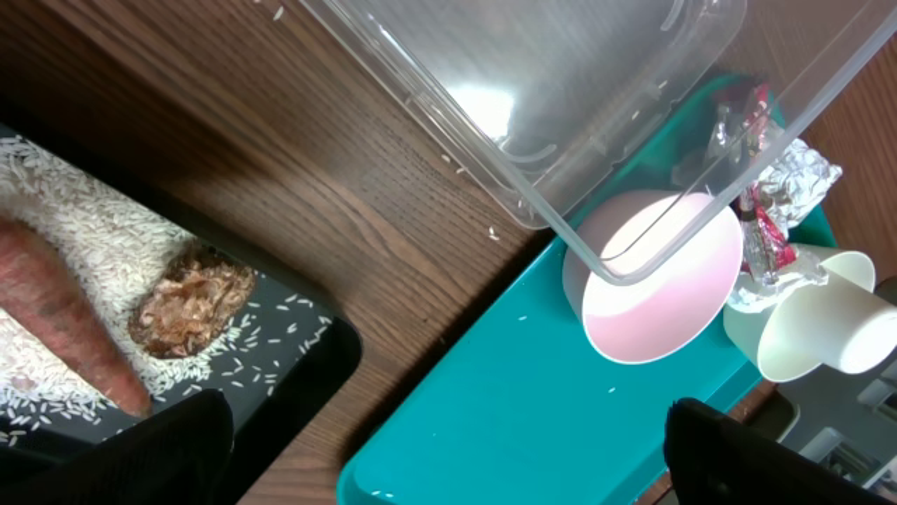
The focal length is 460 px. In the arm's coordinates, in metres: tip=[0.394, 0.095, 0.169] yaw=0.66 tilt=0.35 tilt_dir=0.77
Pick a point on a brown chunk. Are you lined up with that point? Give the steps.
Brown chunk: pixel (198, 296)
Spot straight below the gripper: (339, 191)
Gap right in the picture ≈ -0.073 m
Gap up in the picture ≈ -0.040 m
Picture right, in the arm's axes = (cos(yaw), sin(yaw)) = (cos(0.66), sin(0.66)) = (0.790, 0.613)
Picture up, in the arm's axes = (-sin(yaw), cos(yaw)) = (-0.613, 0.790)
Move = gap right × picture right + gap up × picture up = -0.073 × (0.790, 0.613) + (-0.040) × (-0.613, 0.790) = (-0.033, -0.076) m
New position = tip + move = (0.394, 0.095) + (-0.033, -0.076) = (0.361, 0.019) m
Length of the move = √((-0.033)² + (-0.076)²) = 0.083 m
Lined up (within 0.02 m)? 0.083 ≥ 0.02, so no
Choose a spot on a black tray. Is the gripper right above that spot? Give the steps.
Black tray: pixel (272, 418)
Spot straight below the gripper: (339, 191)
Gap right in the picture ≈ -0.053 m
Gap up in the picture ≈ -0.135 m
Picture right, in the arm's axes = (cos(yaw), sin(yaw)) = (cos(0.66), sin(0.66)) = (0.790, 0.613)
Picture up, in the arm's axes = (-sin(yaw), cos(yaw)) = (-0.613, 0.790)
Move = gap right × picture right + gap up × picture up = -0.053 × (0.790, 0.613) + (-0.135) × (-0.613, 0.790) = (0.041, -0.139) m
New position = tip + move = (0.394, 0.095) + (0.041, -0.139) = (0.435, -0.044) m
Length of the move = √(0.041² + (-0.139)²) = 0.145 m
Lined up (within 0.02 m)? 0.145 ≥ 0.02, so no
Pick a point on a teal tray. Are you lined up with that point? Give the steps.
Teal tray: pixel (524, 427)
Spot straight below the gripper: (339, 191)
Gap right in the picture ≈ 0.131 m
Gap up in the picture ≈ -0.209 m
Picture right, in the arm's axes = (cos(yaw), sin(yaw)) = (cos(0.66), sin(0.66)) = (0.790, 0.613)
Picture up, in the arm's axes = (-sin(yaw), cos(yaw)) = (-0.613, 0.790)
Move = gap right × picture right + gap up × picture up = 0.131 × (0.790, 0.613) + (-0.209) × (-0.613, 0.790) = (0.232, -0.085) m
New position = tip + move = (0.394, 0.095) + (0.232, -0.085) = (0.626, 0.010) m
Length of the move = √(0.232² + (-0.085)²) = 0.247 m
Lined up (within 0.02 m)? 0.247 ≥ 0.02, so no
